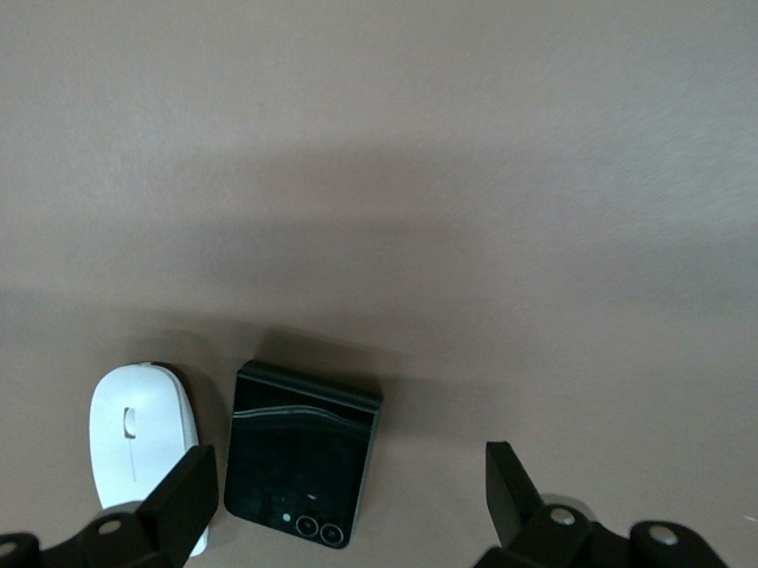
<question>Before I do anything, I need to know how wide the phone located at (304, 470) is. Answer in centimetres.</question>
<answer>About 6.8 cm.</answer>
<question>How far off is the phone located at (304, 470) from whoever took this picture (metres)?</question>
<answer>It's 0.219 m away.</answer>
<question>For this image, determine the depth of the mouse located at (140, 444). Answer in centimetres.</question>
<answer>It's about 22.6 cm away.</answer>
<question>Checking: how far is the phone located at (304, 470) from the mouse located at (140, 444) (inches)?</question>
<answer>Close to 3.3 in.</answer>
